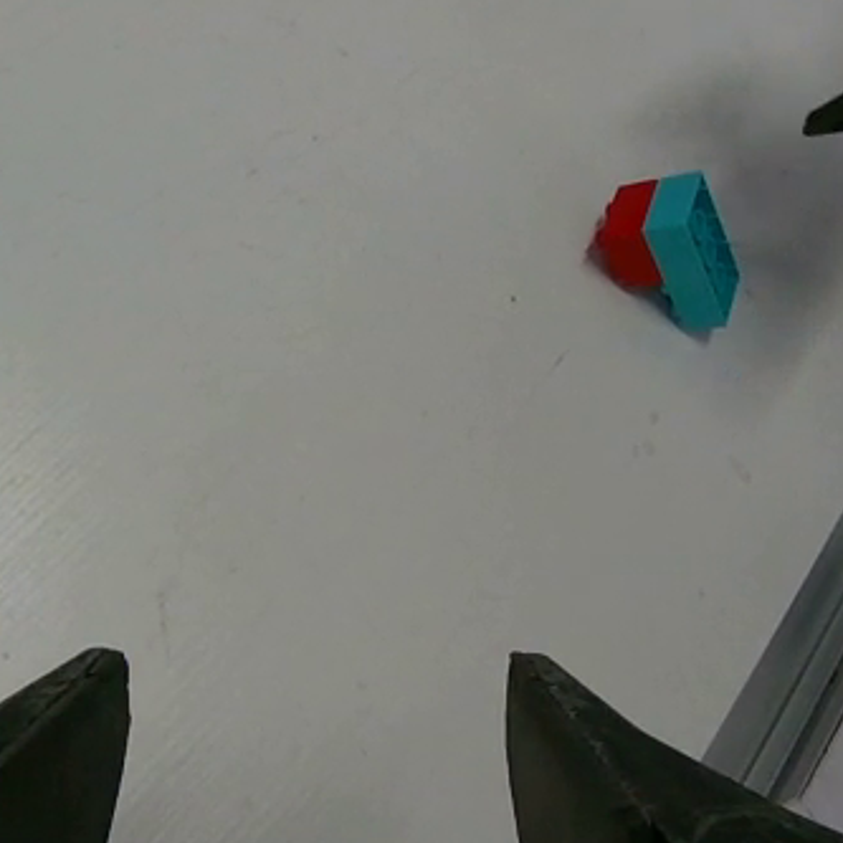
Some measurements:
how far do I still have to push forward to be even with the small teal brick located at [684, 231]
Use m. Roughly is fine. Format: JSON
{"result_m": 0.29}
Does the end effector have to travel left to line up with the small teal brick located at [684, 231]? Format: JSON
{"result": false}
